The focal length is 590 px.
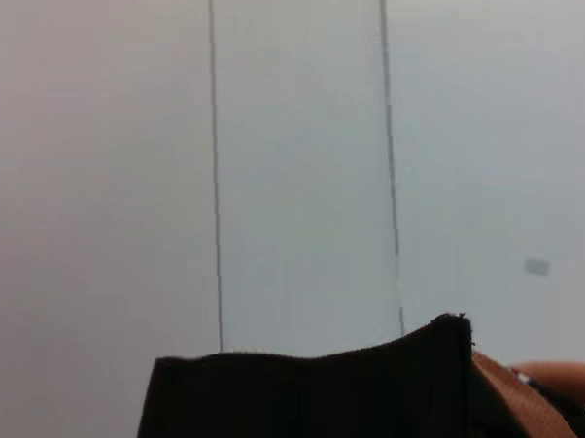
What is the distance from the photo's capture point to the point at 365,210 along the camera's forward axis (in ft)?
2.852

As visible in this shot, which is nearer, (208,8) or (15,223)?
(15,223)

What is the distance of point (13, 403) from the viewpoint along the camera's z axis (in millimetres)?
411

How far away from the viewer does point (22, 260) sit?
426 mm

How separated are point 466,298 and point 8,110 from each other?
2.175ft

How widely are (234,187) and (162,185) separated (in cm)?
10.3

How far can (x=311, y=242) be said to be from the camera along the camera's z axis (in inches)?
29.16

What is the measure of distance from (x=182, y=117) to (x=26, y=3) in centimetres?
16.9

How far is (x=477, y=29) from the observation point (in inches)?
34.42

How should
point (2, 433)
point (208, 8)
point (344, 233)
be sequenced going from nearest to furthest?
1. point (2, 433)
2. point (208, 8)
3. point (344, 233)

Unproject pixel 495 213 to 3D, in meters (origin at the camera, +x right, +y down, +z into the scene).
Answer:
(0.289, -0.008, 0.851)

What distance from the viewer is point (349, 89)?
0.855m

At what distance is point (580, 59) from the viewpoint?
0.798 m

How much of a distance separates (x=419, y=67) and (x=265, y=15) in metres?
0.316

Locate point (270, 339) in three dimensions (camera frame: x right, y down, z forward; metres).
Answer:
(-0.024, 0.134, 0.656)

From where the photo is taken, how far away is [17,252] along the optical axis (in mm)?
424

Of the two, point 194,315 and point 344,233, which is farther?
point 344,233

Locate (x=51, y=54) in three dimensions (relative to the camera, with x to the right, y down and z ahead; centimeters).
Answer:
(-18.7, -12.8, 46.3)

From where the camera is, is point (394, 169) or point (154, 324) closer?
point (154, 324)

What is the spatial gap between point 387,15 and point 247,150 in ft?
1.436

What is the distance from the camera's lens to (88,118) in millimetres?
485

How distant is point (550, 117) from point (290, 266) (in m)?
0.421

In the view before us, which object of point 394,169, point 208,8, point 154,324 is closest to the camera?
point 154,324
